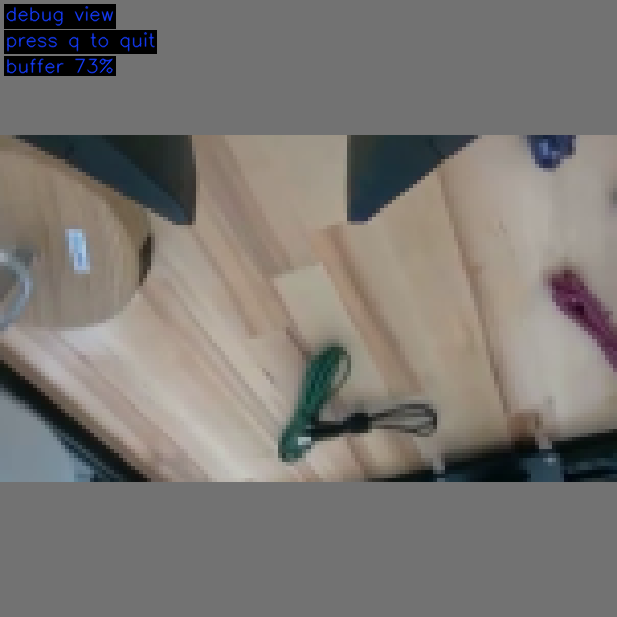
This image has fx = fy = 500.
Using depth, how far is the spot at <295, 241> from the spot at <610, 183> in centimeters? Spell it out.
Twenty-one centimetres.
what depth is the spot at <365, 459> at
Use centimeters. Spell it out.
Fifty-four centimetres.
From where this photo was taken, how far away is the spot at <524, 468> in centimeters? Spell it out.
Fifty centimetres.
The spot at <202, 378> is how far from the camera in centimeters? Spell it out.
Forty-five centimetres.
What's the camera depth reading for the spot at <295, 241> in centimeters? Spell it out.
Thirty-five centimetres.
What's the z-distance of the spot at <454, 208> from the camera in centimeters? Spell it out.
Thirty-three centimetres.
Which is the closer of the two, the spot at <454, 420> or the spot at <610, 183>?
The spot at <610, 183>.
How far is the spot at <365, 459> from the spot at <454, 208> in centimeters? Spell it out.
Thirty-one centimetres.
